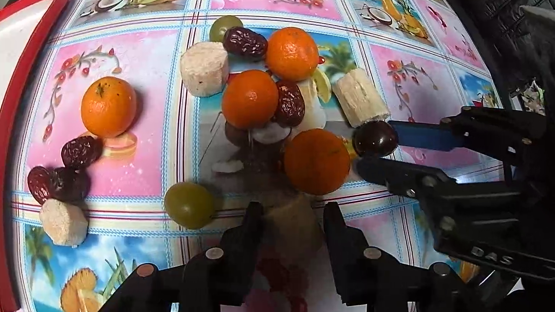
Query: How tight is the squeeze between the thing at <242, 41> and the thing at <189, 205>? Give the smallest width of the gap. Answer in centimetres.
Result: 7.7cm
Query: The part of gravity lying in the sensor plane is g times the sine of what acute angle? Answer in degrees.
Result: 20°
